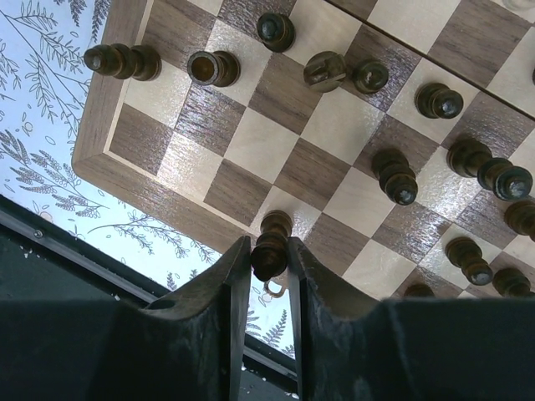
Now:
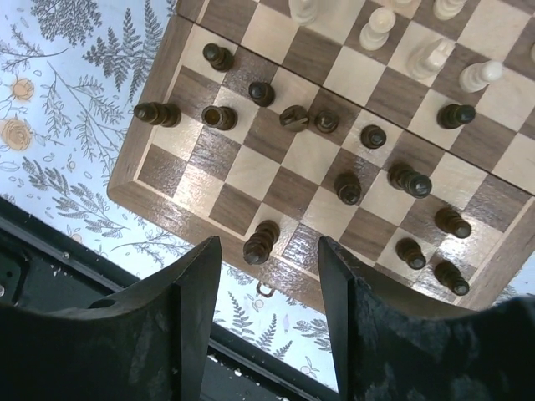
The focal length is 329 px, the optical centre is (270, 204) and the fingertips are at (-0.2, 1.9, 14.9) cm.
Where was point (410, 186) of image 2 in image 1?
[498, 184]
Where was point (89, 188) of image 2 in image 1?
[54, 157]
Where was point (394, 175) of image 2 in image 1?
[460, 157]
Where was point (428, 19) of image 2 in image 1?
out of view
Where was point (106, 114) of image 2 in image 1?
[64, 58]
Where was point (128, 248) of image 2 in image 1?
[108, 230]
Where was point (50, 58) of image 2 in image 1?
out of view
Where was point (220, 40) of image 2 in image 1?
out of view
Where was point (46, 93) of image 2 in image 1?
out of view
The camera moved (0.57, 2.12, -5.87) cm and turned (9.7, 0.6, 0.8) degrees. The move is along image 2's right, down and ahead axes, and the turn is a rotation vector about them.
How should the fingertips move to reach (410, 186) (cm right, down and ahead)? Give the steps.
In image 1: (498, 184)
Lens distortion: small
With the camera's turn undone = (498, 184) rotated by (-9.7, -0.6, -0.8) degrees = (494, 237)
Parallax in x = 494 - 410 = 84 px
Pixels from centre = 494 - 270 = 224 px
Depth = (focal length * move right - pixels from centre * move ahead) / parallax = (329 * 0.57 - 224 * (-5.87)) / 84 = (187.53 - (-1314.88)) / 84 = 1502.41 / 84 = 17.9 cm
Right of the camera = (x - centre x) * depth / focal length = (410 - 270) * 17.9 / 329 = 7.6 cm
Down from the camera = (y - centre y) * depth / focal length = (186 - 204) * 17.9 / 329 = -1.0 cm
From the fingertips = (right, down, depth) - fingertips = (7.6, -1.0, 17.9) - (-0.2, 1.9, 14.9) = (7.8, -2.9, 3.0) cm
If I closed now, would that point be between the fingertips? no
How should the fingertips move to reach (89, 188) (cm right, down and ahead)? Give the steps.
In image 1: (54, 157)
Lens distortion: small
With the camera's turn undone = (54, 157) rotated by (-9.7, -0.6, -0.8) degrees = (51, 216)
Parallax in x = 51 - 89 = -38 px
Pixels from centre = 51 - 270 = -219 px
Depth = (focal length * move right - pixels from centre * move ahead) / parallax = (329 * 0.57 - (-219) * (-5.87)) / (-38) = (187.53 - 1285.53) / (-38) = -1098 / (-38) = 28.9 cm
Right of the camera: about -16.1 cm
Down from the camera: about -1.4 cm
From the fingertips = (right, down, depth) - fingertips = (-16.1, -1.4, 28.9) - (-0.2, 1.9, 14.9) = (-15.9, -3.3, 14.0) cm
If I closed now, would that point be between the fingertips? no
